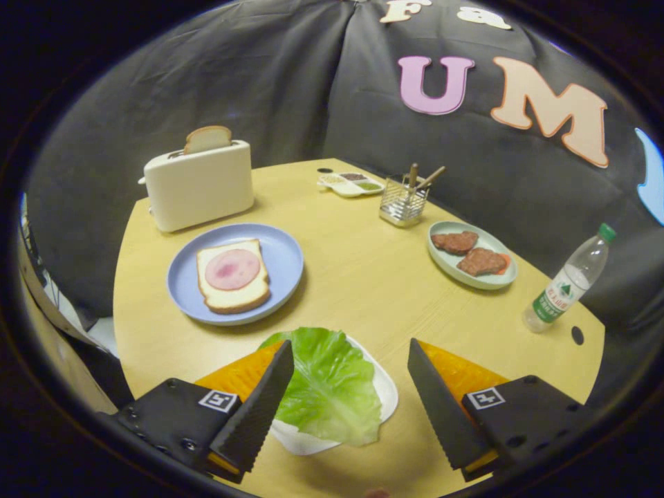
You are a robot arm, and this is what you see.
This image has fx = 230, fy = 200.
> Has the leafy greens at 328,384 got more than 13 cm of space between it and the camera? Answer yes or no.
Yes
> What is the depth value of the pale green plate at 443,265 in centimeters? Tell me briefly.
I'd say 34 cm.
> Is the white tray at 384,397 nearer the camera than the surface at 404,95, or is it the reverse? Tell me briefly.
It's the white tray at 384,397.
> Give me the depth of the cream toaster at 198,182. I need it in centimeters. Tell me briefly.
It's 35 cm away.
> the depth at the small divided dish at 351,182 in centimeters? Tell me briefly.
It's roughly 61 cm from the lens.
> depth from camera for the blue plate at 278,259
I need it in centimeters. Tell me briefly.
About 34 cm from the camera.
